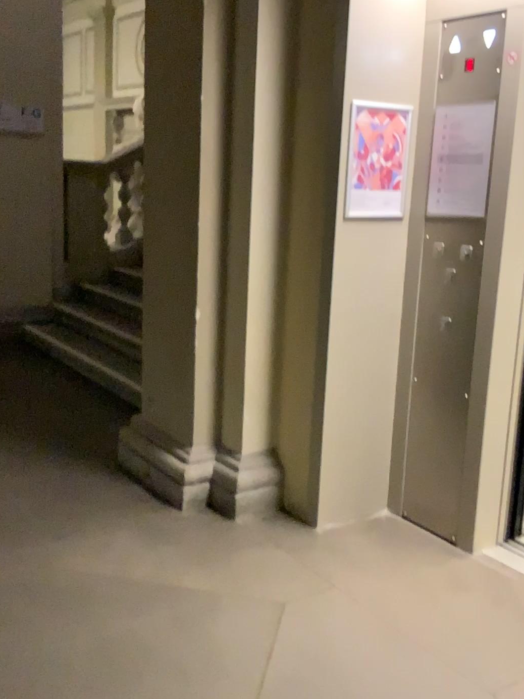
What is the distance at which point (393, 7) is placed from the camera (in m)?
3.22

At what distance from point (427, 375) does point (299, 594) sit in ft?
3.53

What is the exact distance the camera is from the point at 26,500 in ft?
12.0

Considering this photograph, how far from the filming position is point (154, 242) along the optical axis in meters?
3.68

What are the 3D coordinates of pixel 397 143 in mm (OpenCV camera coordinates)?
(560, -851, 3326)

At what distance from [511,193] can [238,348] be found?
130 cm

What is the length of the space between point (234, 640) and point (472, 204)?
72.0 inches

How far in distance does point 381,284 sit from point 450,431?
26.7 inches

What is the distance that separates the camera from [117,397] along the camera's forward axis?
16.4 ft

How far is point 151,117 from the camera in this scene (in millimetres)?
3558

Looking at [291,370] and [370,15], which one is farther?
[291,370]

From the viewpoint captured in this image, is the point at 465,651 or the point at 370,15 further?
the point at 370,15

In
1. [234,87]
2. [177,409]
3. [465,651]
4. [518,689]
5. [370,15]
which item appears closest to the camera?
[518,689]

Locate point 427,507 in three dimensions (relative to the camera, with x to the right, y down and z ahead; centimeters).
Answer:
(71, 68, 349)

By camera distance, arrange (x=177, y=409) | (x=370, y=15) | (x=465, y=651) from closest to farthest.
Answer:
1. (x=465, y=651)
2. (x=370, y=15)
3. (x=177, y=409)

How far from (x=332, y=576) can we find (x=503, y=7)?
7.22ft

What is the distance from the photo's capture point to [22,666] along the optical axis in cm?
245

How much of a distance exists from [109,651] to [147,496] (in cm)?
124

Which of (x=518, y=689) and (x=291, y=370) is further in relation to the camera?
(x=291, y=370)

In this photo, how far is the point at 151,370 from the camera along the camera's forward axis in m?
3.86

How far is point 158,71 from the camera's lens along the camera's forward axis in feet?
11.5

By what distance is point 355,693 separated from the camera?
2388 millimetres

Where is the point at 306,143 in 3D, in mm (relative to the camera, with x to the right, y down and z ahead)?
(186, -859, 3366)
